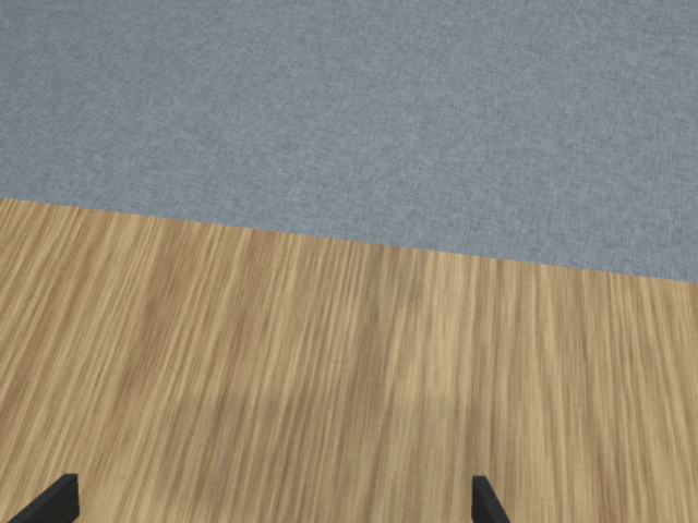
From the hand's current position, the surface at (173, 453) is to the left.
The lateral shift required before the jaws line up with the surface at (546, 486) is 99 mm right.
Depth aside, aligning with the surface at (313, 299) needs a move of 2 mm right and 36 mm up.
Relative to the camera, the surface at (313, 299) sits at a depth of 212 mm.
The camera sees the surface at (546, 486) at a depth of 177 mm.
